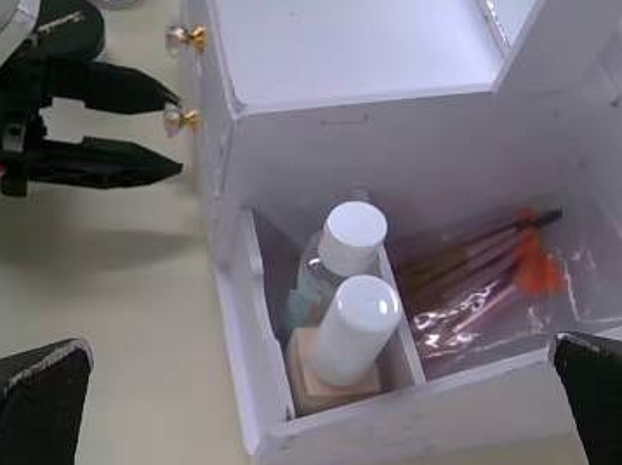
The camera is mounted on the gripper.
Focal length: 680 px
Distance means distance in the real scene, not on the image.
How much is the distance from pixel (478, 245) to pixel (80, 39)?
about 257 millimeters

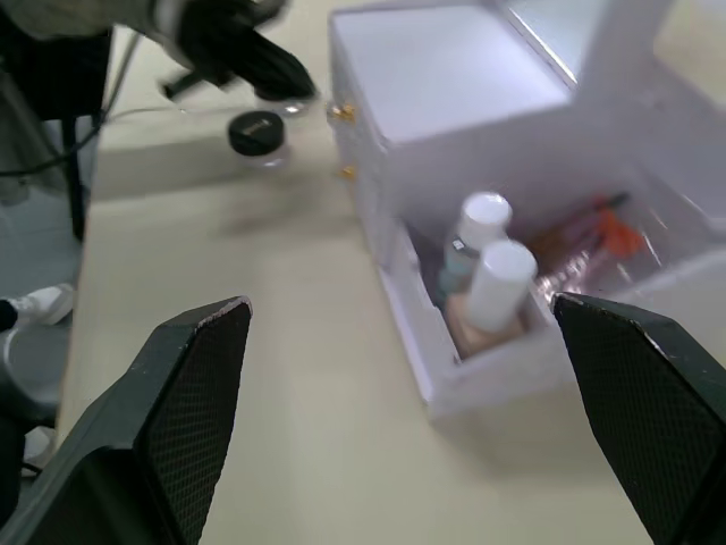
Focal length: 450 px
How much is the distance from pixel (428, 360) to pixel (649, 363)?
about 200 millimeters

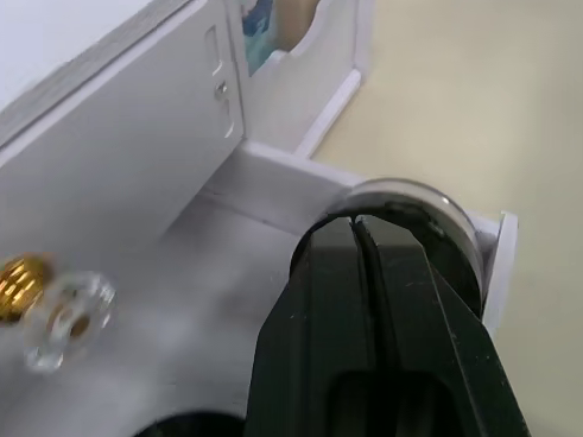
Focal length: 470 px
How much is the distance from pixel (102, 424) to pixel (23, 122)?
about 101 millimeters

